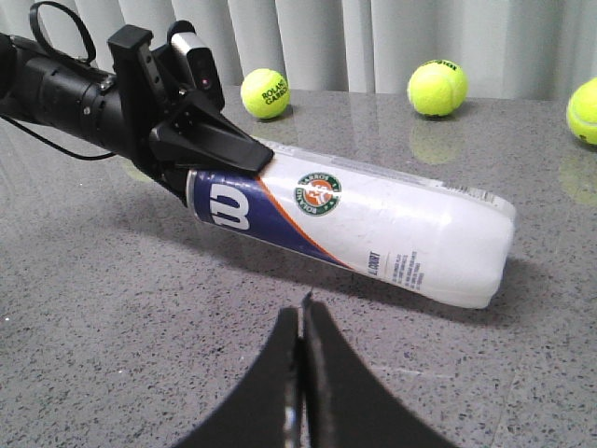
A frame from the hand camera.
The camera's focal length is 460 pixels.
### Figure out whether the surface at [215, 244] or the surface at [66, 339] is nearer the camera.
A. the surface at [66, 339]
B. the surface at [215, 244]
A

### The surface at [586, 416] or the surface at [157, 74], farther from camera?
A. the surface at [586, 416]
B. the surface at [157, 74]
B

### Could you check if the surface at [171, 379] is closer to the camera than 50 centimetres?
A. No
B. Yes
B

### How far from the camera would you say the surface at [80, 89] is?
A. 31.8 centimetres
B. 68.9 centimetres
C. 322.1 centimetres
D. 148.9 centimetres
A

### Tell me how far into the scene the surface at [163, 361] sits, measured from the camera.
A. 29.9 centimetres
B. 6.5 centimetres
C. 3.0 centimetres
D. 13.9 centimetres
A

